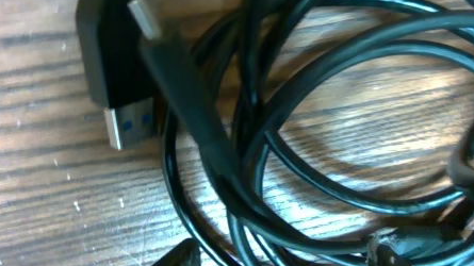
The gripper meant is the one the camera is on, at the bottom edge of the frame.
how far r the fingers from the black plug at <119, 79>
=> 6.3 cm
